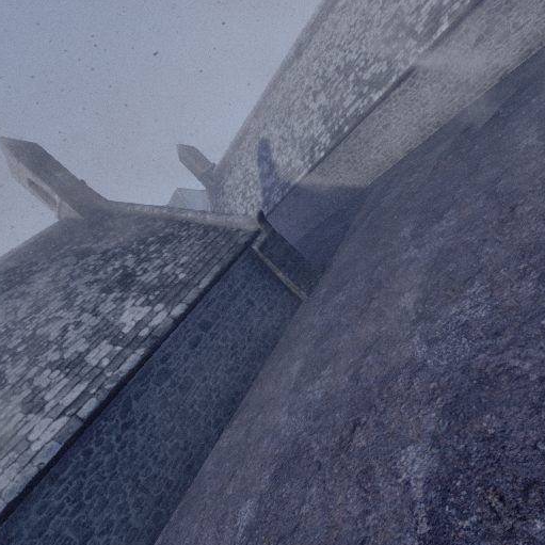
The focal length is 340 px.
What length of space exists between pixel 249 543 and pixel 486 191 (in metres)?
7.91

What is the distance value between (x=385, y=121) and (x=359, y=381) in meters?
14.3

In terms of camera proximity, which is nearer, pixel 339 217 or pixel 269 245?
pixel 269 245

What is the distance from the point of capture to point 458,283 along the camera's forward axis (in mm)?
5567

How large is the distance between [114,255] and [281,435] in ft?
29.5

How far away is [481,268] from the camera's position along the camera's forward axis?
5345 mm

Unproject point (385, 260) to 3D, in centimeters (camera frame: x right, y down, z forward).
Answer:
(301, -32, 879)

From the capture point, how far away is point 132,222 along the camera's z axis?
1410 cm

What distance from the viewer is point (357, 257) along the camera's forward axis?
10.8 metres

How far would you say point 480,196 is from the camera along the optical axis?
7.15 m

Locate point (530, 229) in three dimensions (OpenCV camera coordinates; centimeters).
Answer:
(405, -67, 505)

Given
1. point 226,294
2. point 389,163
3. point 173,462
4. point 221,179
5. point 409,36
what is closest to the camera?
point 173,462

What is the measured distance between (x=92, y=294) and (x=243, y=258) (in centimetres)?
476

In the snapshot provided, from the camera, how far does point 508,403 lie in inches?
133

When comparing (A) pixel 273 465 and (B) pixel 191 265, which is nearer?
(A) pixel 273 465

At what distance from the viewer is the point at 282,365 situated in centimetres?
924

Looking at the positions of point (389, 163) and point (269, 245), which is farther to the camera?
point (389, 163)

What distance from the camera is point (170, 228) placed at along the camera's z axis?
13214mm

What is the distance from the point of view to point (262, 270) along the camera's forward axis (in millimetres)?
11752

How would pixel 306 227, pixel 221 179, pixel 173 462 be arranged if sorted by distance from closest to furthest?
pixel 173 462
pixel 306 227
pixel 221 179

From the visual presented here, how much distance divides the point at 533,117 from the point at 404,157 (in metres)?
8.72

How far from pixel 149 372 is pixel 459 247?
7.70 metres

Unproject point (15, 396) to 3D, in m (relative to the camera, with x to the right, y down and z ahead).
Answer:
(-6.02, 2.91, 8.56)
